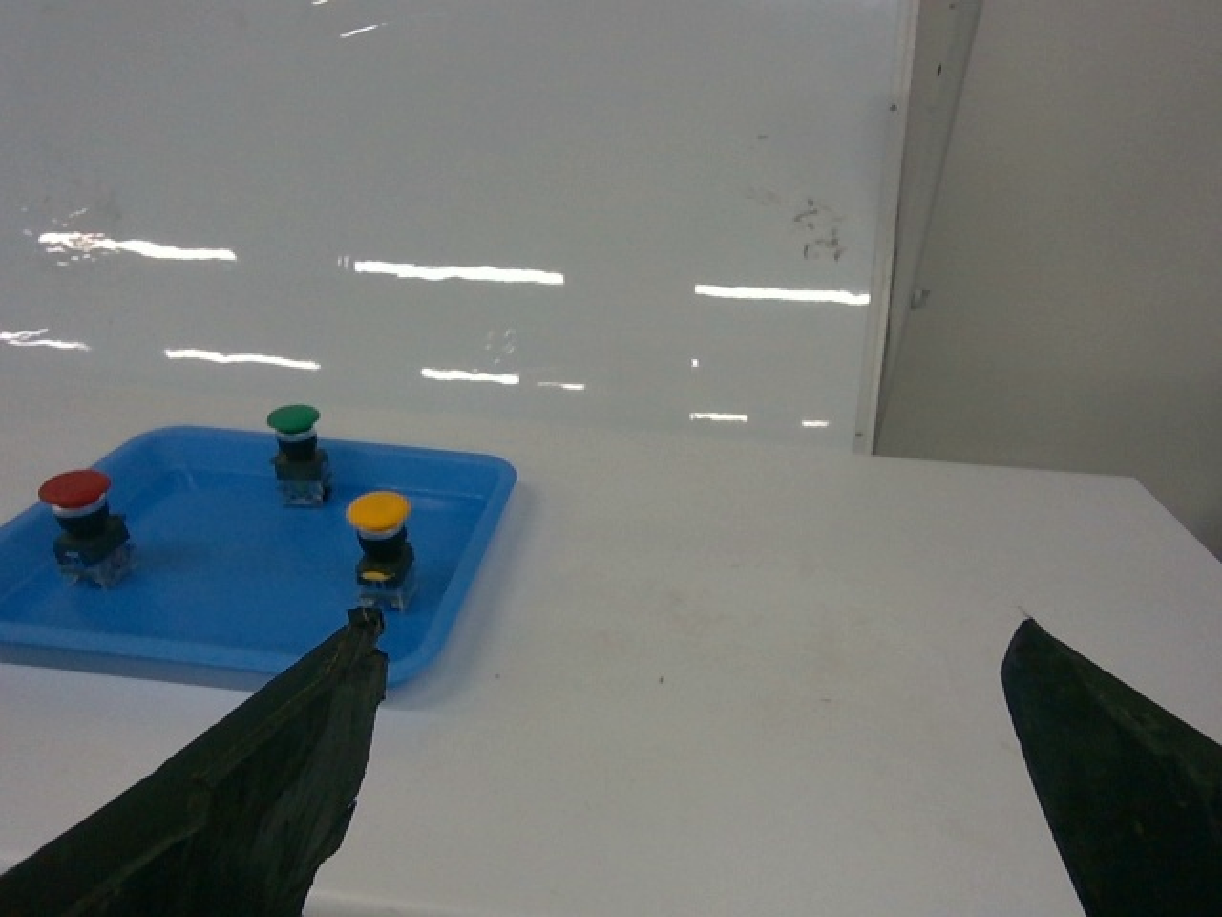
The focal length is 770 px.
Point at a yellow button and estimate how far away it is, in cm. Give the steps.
Location: (379, 511)
Edge pixels: (348, 511), (409, 511)
Span in pixels = 409 − 348 = 61 px
Actual span ≈ 3.8 cm
Depth = focal length × actual span / span in pixels = 770 × 3.8 / 61 = 48.0 cm
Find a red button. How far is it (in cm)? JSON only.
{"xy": [73, 488], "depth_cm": 48.3}
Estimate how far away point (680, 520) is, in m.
0.630
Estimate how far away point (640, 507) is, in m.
0.644
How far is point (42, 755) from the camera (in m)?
0.403
